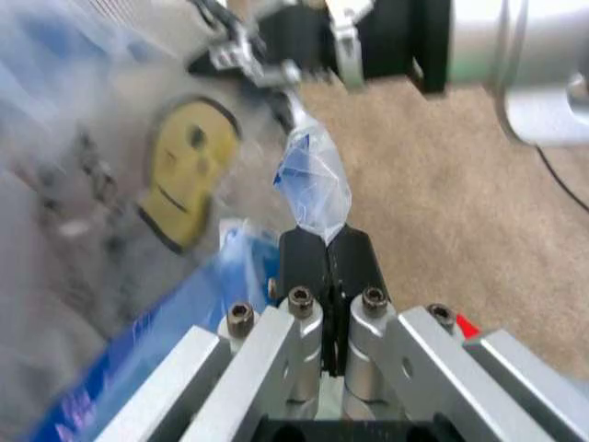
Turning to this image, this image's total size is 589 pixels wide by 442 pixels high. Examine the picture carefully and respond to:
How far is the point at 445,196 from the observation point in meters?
0.680

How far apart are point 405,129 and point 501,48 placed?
614mm

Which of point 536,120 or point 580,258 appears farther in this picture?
point 580,258

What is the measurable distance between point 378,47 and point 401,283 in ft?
1.588

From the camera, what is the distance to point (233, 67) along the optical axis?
0.714 feet

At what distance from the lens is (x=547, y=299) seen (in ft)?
2.031

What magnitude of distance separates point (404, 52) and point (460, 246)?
57.0 cm

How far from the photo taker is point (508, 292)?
0.616 meters

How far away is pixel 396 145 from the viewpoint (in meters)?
0.713

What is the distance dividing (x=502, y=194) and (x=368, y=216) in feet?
1.139

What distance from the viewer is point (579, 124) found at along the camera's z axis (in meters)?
0.156

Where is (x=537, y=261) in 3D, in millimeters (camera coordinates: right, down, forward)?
(546, 60, 654)

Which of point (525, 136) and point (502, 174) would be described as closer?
point (525, 136)

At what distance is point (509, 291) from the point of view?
24.26 inches

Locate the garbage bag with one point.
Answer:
(313, 185)

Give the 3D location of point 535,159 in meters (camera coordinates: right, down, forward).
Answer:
(0.623, -0.125, 0.754)

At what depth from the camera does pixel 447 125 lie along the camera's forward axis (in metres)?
0.754
